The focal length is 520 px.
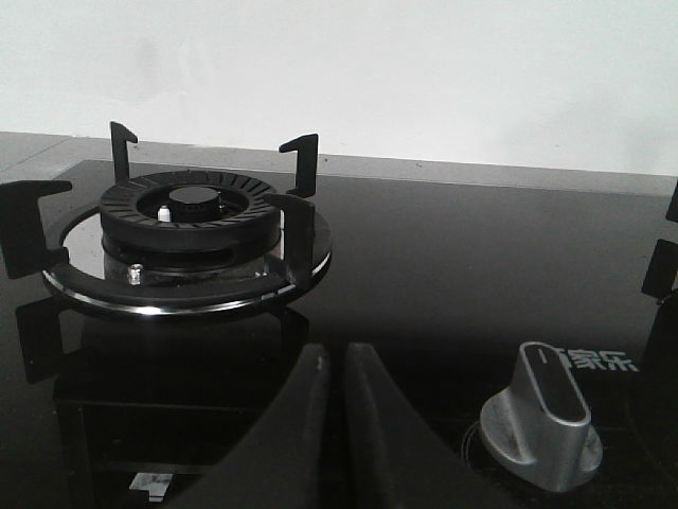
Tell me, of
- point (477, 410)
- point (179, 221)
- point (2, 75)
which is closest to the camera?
point (477, 410)

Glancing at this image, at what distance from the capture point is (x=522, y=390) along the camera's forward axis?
193 mm

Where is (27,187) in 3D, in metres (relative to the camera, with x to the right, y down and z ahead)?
(-0.154, -0.023, 0.260)

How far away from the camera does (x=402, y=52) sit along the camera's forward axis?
54.1cm

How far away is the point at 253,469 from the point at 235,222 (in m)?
0.232

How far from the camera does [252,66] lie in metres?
0.544

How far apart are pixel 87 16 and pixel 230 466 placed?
0.567 meters

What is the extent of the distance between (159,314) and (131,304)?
0.048 ft

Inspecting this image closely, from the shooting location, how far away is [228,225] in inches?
11.31

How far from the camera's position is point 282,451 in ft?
0.240

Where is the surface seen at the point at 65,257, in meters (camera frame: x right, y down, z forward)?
(-0.149, 0.013, 0.286)

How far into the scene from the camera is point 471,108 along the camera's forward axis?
0.567 metres

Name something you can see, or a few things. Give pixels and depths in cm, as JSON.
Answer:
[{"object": "silver knob", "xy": [542, 419], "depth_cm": 17.7}]

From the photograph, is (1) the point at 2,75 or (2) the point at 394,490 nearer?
(2) the point at 394,490

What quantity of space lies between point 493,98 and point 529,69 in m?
0.045

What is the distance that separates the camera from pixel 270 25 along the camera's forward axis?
528mm

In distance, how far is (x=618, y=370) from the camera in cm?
24.8

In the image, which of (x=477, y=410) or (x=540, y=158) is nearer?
(x=477, y=410)
